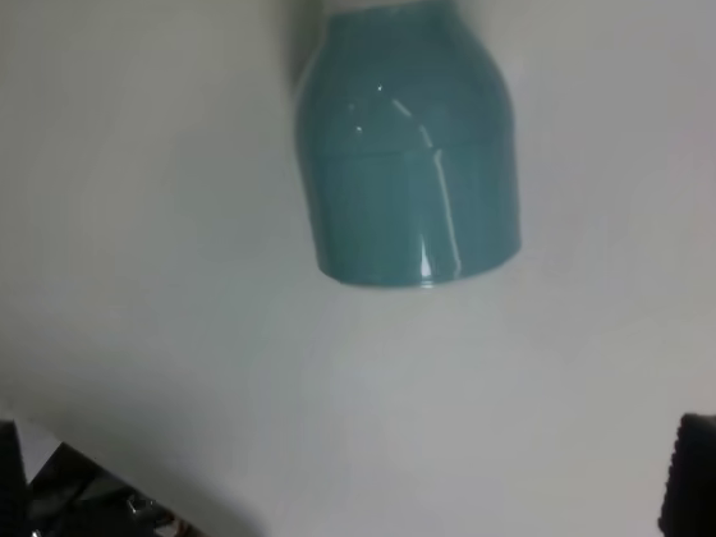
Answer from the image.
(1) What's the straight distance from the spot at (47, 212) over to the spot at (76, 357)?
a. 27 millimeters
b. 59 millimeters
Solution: b.
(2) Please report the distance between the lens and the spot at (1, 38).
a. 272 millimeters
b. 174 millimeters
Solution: a.
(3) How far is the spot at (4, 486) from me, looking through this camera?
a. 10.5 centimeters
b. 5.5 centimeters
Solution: a.
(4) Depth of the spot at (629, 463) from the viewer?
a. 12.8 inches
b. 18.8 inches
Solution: a.
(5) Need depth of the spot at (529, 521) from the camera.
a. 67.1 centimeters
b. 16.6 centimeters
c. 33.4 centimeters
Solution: c.
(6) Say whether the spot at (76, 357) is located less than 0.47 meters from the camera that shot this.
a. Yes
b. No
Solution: a.
